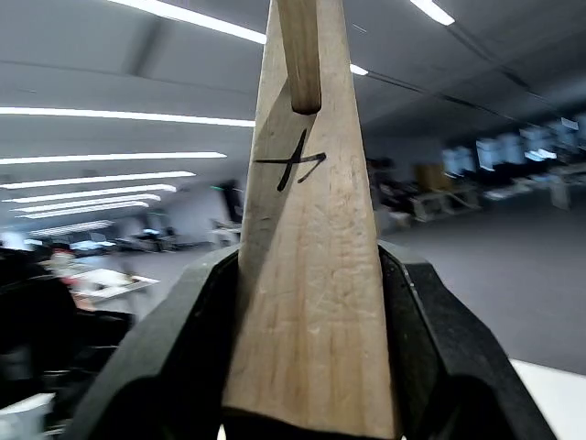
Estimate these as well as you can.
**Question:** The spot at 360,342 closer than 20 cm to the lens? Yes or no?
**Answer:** yes

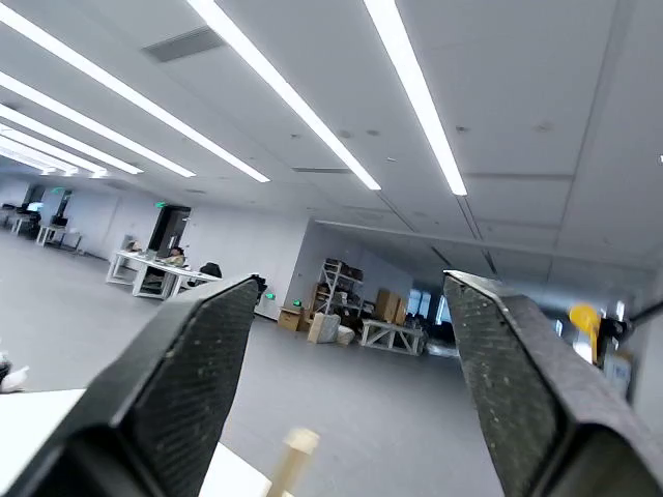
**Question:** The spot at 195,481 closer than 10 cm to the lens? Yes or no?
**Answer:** yes

